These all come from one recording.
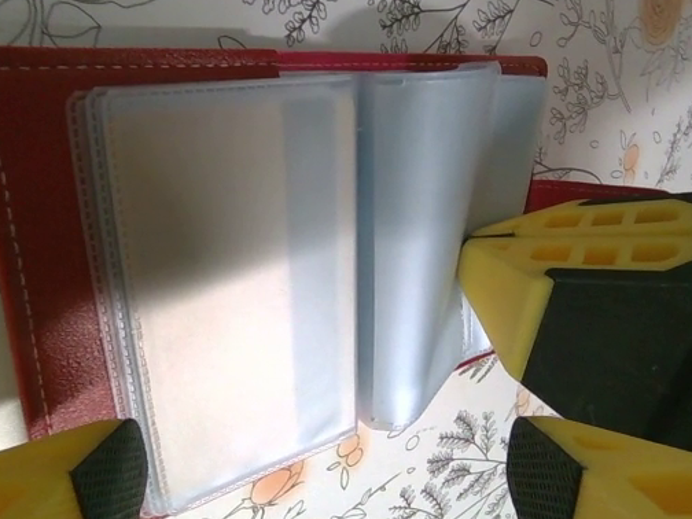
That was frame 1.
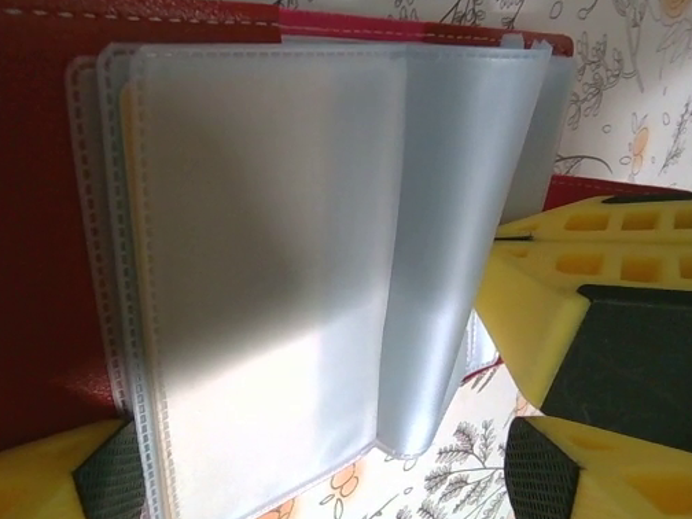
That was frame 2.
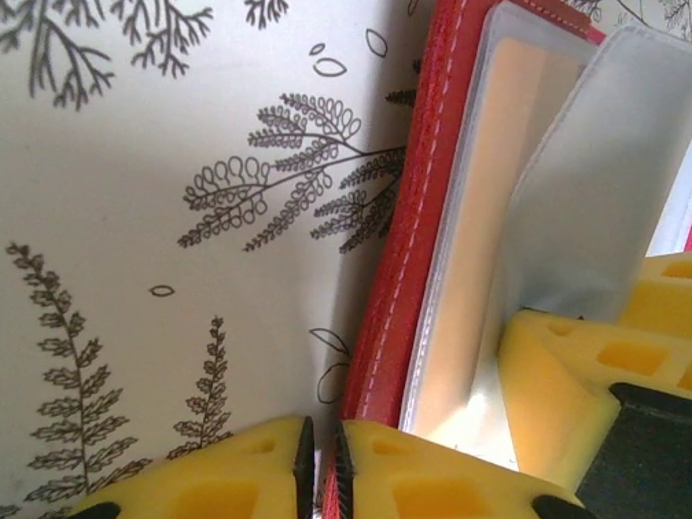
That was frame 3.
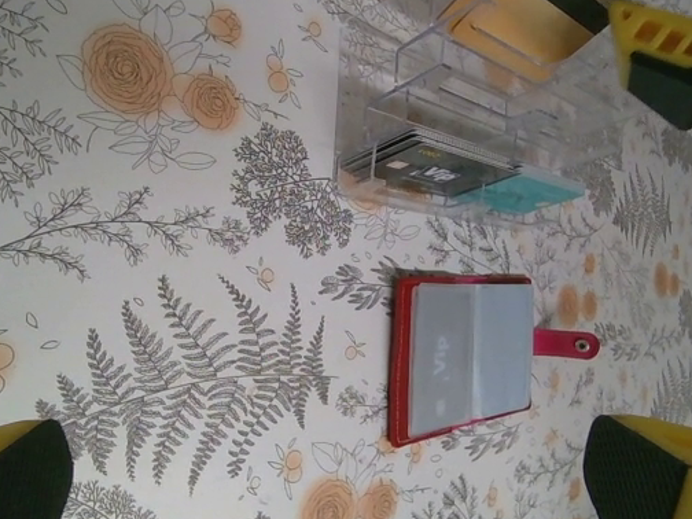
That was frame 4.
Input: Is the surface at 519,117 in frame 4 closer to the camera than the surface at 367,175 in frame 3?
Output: no
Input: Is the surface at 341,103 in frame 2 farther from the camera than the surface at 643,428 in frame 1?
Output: no
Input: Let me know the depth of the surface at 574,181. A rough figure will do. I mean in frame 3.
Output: 109 mm
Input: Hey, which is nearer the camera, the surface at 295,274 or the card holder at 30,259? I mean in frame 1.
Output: the card holder at 30,259
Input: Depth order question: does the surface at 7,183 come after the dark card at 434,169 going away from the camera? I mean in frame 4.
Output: no
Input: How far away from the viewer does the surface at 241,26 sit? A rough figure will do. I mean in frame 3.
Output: 66 mm
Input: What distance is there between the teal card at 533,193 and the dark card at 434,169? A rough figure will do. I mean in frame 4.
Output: 101 mm
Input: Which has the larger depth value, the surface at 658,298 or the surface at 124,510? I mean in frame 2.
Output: the surface at 658,298
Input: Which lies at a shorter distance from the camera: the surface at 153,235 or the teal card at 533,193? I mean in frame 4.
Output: the surface at 153,235
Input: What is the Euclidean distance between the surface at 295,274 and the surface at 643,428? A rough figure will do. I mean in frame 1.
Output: 94 mm
